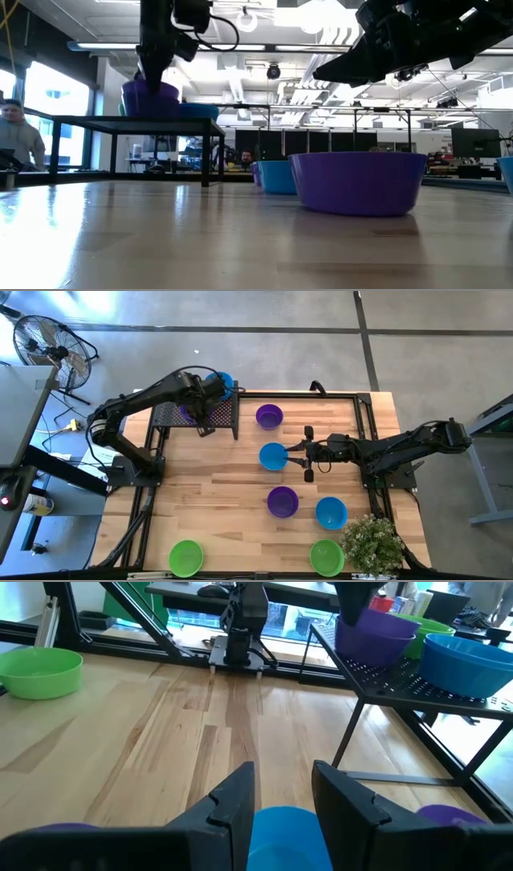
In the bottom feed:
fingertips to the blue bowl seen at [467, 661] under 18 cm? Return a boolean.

False

